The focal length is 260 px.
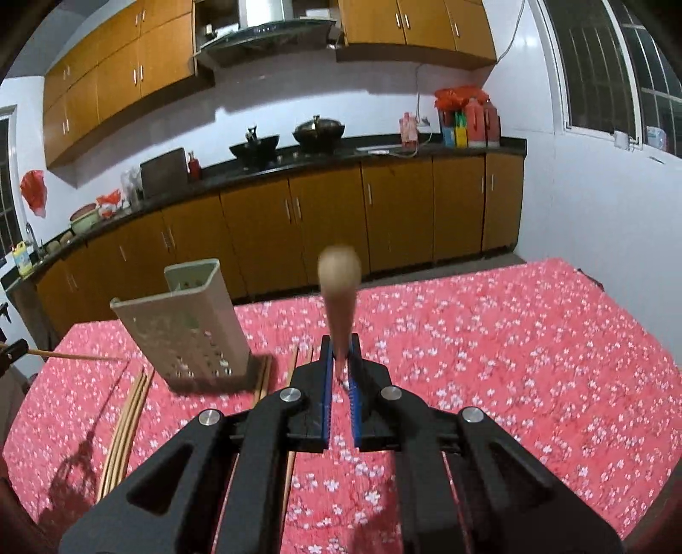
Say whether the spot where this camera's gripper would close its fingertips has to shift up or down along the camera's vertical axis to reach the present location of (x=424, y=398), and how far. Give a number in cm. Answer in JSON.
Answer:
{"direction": "down", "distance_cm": 9.0}

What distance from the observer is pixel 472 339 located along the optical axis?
307 millimetres

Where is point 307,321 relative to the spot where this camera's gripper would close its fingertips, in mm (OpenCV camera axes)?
(-50, 29, 253)

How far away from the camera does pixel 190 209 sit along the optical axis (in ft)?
4.078

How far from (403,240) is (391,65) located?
1355 mm

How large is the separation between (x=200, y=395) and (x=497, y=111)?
7.142 feet

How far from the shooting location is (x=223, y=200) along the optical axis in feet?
4.134

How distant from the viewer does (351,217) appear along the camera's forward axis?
141.3 cm

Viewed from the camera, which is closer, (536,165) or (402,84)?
(536,165)

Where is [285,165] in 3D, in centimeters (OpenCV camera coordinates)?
(-28.8, -58.3, 127.8)

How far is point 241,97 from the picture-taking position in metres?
1.448

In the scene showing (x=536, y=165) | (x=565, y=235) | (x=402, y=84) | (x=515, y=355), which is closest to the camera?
(x=515, y=355)

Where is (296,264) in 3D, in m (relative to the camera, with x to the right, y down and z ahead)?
(-0.255, -0.070, 1.508)

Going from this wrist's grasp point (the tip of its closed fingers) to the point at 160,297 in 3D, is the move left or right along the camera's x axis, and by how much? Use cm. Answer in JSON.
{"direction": "left", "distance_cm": 16.8}

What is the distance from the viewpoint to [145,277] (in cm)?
137.1

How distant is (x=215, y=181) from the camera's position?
1309 mm

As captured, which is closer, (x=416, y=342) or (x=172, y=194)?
(x=416, y=342)

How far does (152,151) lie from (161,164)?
16.8 cm

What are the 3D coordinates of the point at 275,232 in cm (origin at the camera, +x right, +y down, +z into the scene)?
(-35.2, -24.0, 139.4)

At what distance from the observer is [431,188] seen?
4.546 feet

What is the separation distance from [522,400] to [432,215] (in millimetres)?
1402

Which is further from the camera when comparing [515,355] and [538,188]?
[538,188]

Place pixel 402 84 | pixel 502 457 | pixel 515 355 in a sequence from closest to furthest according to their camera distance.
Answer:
pixel 502 457 < pixel 515 355 < pixel 402 84

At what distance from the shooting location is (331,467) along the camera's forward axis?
19.0 cm

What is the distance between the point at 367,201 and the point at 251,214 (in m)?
0.627

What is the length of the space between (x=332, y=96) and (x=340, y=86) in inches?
3.89

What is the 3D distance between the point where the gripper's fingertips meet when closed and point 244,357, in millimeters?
194
